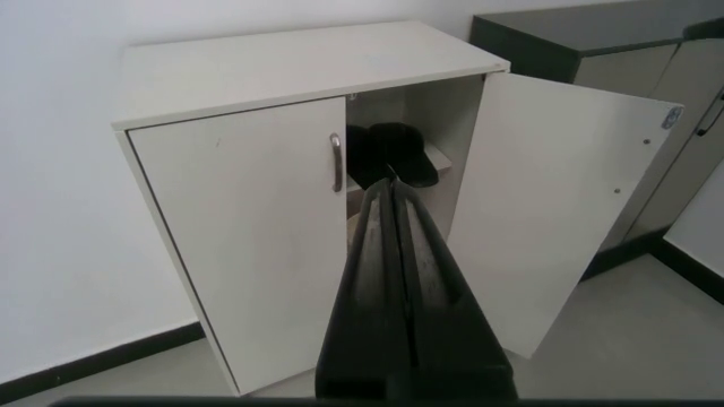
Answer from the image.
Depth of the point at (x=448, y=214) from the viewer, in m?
It's 0.861 meters away.
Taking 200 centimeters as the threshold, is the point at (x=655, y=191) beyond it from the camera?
nope
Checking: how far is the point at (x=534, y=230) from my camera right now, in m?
Looks like 0.766 meters.
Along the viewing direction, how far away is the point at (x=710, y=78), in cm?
That's 91.7 centimeters.
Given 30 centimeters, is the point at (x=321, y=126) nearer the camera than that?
nope
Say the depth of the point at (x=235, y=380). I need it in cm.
Close to 79.4 centimeters.
